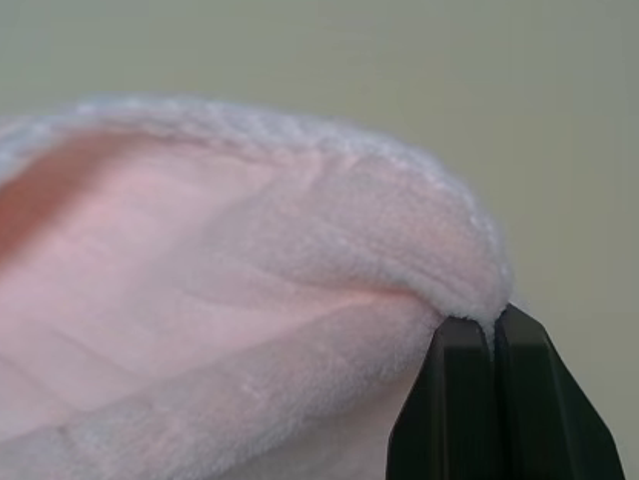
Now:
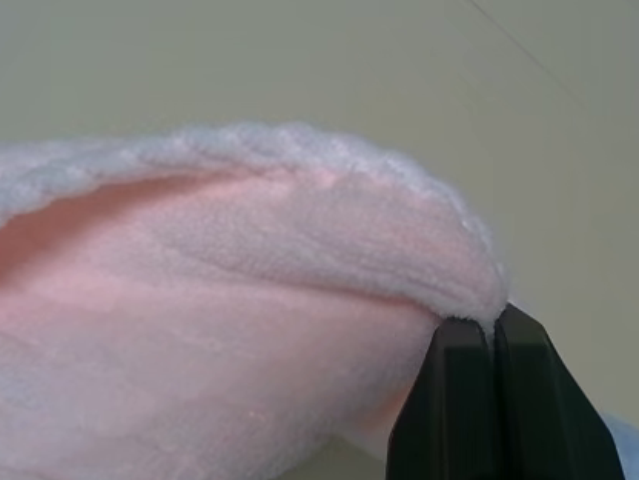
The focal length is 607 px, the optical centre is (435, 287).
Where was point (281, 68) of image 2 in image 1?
[564, 190]
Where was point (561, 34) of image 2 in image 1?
out of view
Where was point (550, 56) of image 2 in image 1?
out of view
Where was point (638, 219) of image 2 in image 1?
out of view
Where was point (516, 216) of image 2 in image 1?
out of view
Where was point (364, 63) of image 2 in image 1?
out of view
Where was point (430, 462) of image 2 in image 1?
on the gripper
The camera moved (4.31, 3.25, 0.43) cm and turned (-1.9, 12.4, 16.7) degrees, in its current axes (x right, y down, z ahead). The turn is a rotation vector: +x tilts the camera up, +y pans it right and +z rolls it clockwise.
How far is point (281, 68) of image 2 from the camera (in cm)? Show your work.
In image 1: (564, 190)
Lens distortion: small
Without the rotation = (564, 190) rotated by (1.9, -12.4, -16.7) degrees = (397, 157)
Shift in x = 397 - 281 = 116 px
Pixels from centre = 397 - 435 = -38 px
Depth = (focal length * move right - pixels from centre * move ahead) / shift = (607 * 4.31 - (-38) * 0.43) / 116 = (2616.17 - (-16.34)) / 116 = 2632.51 / 116 = 22.7 cm
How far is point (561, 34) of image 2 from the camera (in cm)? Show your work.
In image 1: out of view, so can't triangulate
Estimated depth ~ 30.9 cm
